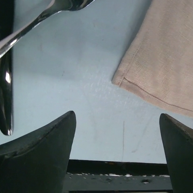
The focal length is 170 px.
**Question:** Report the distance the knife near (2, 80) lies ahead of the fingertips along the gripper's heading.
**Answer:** Approx. 3.3 cm.

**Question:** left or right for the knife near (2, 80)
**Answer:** left

